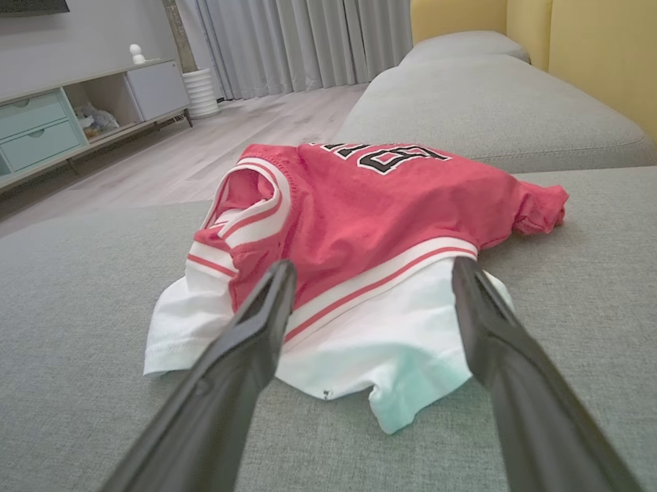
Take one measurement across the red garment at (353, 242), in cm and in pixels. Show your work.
True span ≈ 20.3 cm
Opposite edges: (194, 242), (499, 242)
Span in the image = 499 - 194 = 305 px
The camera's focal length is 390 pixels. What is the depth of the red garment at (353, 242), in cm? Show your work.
Distance from the camera = focal length * true span / span in the image = 390 * 20.3 / 305 = 26.0 cm
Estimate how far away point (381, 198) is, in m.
0.251
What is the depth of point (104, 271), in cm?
35.0
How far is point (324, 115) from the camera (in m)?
2.615
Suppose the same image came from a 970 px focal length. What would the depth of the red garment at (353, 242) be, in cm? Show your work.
Distance from the camera = focal length * true span / span in the image = 970 * 20.3 / 305 = 64.6 cm
